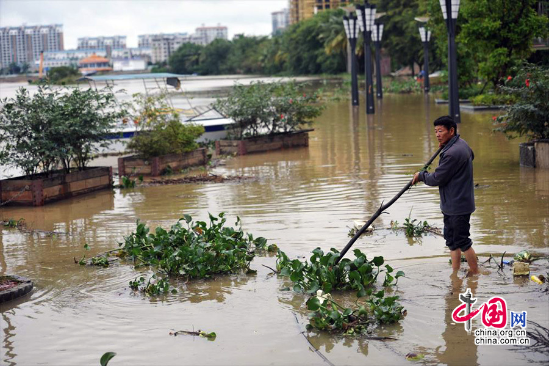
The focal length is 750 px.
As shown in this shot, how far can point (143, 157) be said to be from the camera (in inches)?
663

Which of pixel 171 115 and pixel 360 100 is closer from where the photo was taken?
pixel 171 115

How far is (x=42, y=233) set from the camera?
36.0ft

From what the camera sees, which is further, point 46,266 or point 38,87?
point 38,87

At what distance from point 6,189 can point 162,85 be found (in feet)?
55.2

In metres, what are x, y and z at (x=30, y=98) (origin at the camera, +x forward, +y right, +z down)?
(14.28, -4.62, -1.61)

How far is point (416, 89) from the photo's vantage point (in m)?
49.4

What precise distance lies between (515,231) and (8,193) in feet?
29.1

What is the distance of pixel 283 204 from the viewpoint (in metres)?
12.2

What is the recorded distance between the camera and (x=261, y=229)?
10391mm

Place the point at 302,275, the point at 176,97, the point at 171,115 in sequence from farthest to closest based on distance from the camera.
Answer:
the point at 176,97, the point at 171,115, the point at 302,275

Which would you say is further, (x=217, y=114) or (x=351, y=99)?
(x=351, y=99)

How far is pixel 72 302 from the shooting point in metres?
7.46

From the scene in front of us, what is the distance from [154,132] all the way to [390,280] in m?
10.9

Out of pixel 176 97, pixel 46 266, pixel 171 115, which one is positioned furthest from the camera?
pixel 176 97

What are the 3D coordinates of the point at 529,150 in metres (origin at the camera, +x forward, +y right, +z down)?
(14.44, 4.89, -0.62)

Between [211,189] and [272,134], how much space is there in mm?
6705

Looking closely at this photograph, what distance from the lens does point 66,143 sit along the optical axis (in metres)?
13.9

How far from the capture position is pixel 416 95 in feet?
147

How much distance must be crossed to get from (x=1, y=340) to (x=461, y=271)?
14.6ft

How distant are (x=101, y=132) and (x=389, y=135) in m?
10.7

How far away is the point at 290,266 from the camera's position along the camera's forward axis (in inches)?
303

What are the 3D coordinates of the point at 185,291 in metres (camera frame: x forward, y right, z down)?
(7.68, -0.91, 1.11)
